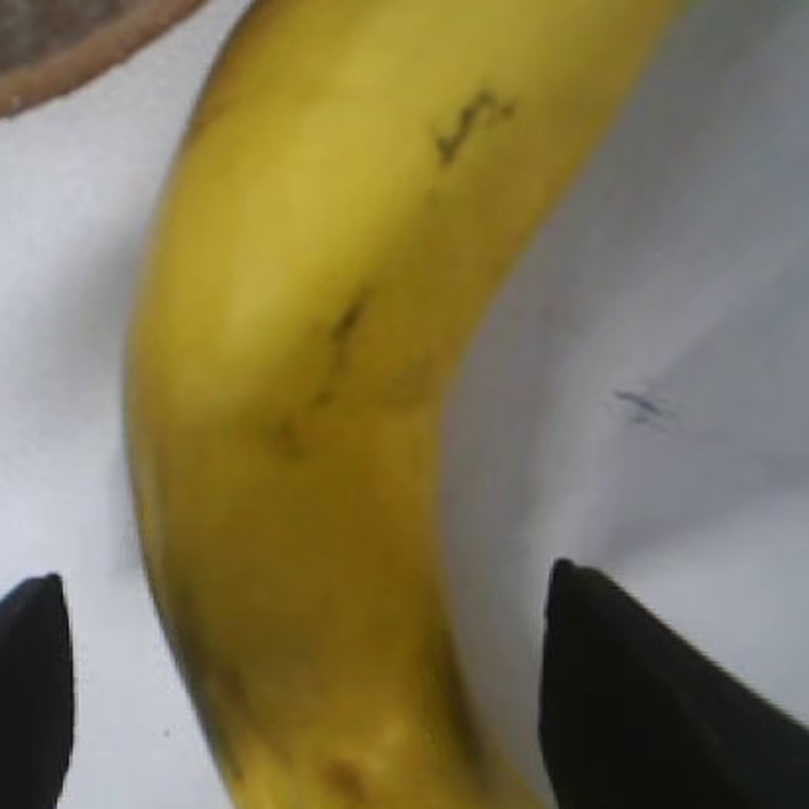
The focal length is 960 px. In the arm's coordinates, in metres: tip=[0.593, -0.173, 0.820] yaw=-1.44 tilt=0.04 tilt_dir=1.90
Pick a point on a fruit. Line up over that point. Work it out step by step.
Fruit: pixel (329, 493)
Going straight down, the gripper lands at: (304, 638)
Error right in the image ≈ 0.003 m
Error up in the image ≈ 0.029 m
Image right, in the arm's axes = (cos(yaw), sin(yaw)) = (cos(-1.44), sin(-1.44)) = (0.130, -0.991)
Image up, in the arm's axes = (-sin(yaw), cos(yaw)) = (0.991, 0.130)
Move = error right · image right + error up · image up = 0.003 · (0.130, -0.991) + 0.029 · (0.991, 0.130) = (0.029, 0.001) m
Goal = tip + move = (0.593, -0.173) + (0.029, 0.001) = (0.622, -0.172) m
Distance to move = √(0.029² + 0.001²) = 0.029 m
Lined up to begin with (within 0.02 m)? 0.029 ≥ 0.02, so no
